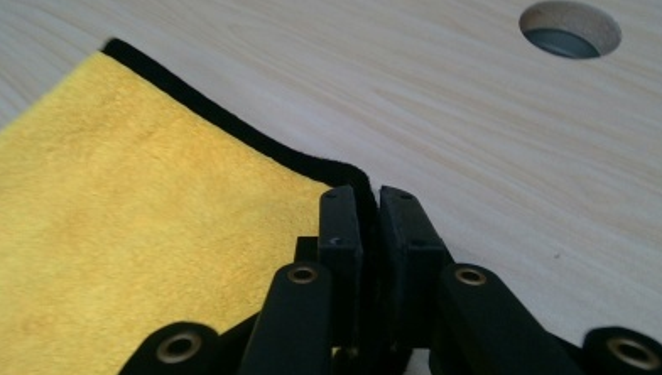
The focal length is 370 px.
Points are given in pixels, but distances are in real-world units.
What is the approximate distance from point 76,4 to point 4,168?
14.2 centimetres

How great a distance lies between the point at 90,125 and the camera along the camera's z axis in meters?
0.16

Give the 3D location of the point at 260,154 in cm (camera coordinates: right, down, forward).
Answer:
(-2.9, -1.4, 15.4)

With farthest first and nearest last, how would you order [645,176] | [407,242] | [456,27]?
[456,27], [645,176], [407,242]

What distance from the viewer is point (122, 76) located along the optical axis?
0.16 m

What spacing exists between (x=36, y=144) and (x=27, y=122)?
11mm

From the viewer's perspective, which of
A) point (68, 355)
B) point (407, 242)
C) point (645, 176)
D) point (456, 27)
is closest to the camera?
point (407, 242)

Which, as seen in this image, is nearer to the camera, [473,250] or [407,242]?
[407,242]

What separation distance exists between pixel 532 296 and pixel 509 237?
0.073ft

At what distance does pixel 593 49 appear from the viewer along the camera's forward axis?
20.2 centimetres

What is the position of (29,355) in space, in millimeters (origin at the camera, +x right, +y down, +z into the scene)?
(-100, 56, 120)

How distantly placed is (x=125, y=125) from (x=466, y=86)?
6.23 inches

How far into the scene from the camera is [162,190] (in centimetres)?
14.9

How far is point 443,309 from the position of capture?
66 millimetres

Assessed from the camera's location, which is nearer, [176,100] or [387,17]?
[176,100]

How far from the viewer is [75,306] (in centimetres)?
12.7

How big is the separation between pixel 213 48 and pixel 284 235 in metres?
0.13

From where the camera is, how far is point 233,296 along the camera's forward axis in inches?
4.97

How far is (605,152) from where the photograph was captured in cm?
15.4

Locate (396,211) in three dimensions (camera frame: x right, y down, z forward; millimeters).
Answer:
(15, 6, 88)

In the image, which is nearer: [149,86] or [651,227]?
[651,227]

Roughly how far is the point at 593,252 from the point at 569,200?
0.071ft

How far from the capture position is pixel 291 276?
0.07m
